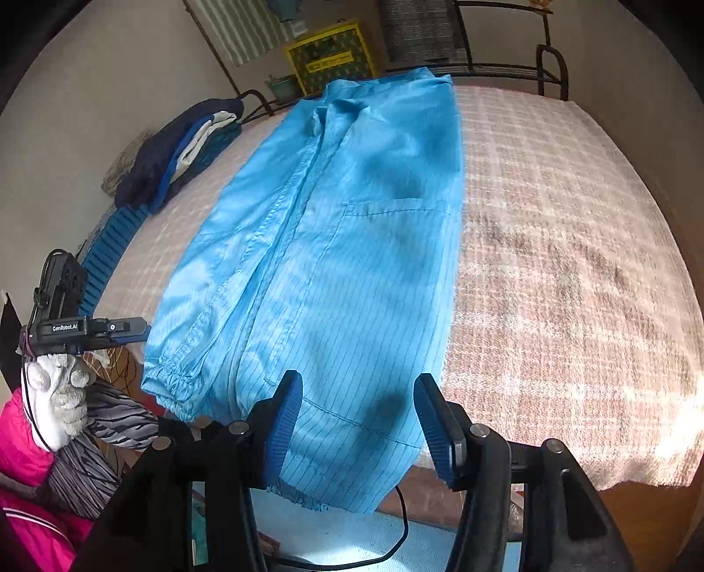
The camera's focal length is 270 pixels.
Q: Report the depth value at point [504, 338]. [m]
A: 0.148 m
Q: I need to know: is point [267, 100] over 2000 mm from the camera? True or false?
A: false
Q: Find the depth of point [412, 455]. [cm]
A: 12.2 cm
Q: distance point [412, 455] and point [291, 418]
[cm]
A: 6.8 cm
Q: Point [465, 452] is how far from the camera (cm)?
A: 6.8 cm
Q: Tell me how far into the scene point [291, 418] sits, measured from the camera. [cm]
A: 9.8 cm
